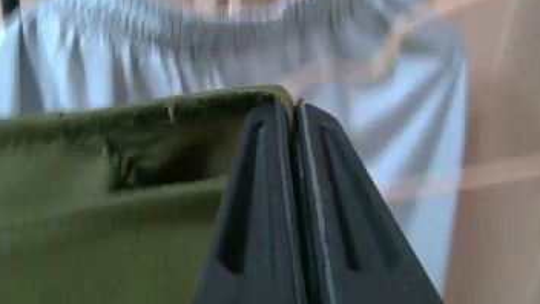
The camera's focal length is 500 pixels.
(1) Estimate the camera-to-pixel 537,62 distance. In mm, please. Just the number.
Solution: 508
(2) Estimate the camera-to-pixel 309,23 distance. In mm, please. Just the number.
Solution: 370
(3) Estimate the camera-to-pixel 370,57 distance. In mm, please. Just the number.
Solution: 410
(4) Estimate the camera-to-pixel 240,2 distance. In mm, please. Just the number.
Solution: 624
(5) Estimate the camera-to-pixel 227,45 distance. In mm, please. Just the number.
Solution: 353
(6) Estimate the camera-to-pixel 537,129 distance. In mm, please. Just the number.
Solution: 533
